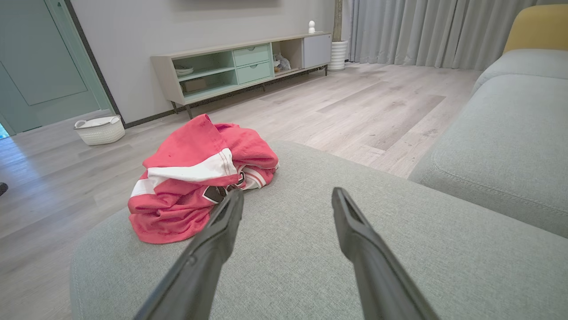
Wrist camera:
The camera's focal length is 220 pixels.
- How distant is the white basket at <100, 130> from the point at <45, 190> (feet)? Just the number.
= 1.9
- Verify: the low cabinet at <239, 66> has smaller depth from the camera than the point at <146, 189>. Yes or no?
= No.
- So how far away from us is the white basket at <100, 130> in this picture (feet)? Just the number.
= 5.2
